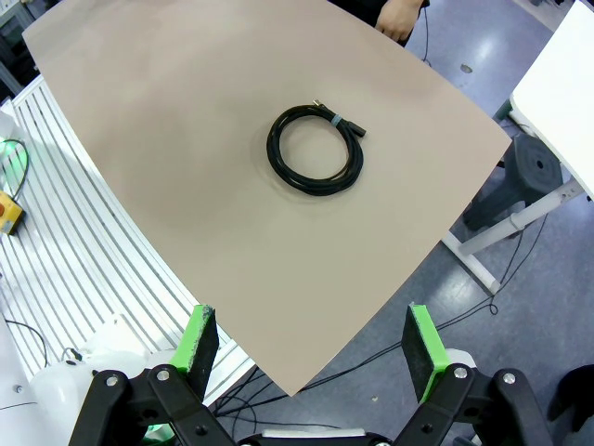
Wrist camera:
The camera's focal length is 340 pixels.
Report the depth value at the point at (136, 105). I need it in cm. 53.2 centimetres
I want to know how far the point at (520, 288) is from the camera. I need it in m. 1.344 metres
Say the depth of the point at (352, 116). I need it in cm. 53.4 centimetres
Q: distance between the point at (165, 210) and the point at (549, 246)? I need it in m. 1.786 metres
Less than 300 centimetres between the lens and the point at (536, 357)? yes
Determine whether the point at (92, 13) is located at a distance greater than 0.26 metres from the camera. yes
